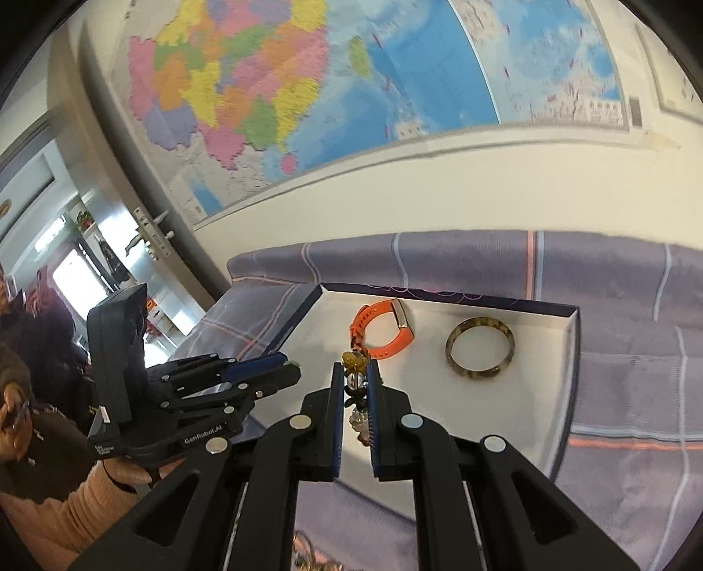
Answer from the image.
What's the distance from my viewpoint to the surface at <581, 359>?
134 mm

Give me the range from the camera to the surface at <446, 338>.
237 mm

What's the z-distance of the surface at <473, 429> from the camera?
169 mm

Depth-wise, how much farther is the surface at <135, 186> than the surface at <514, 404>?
414 mm

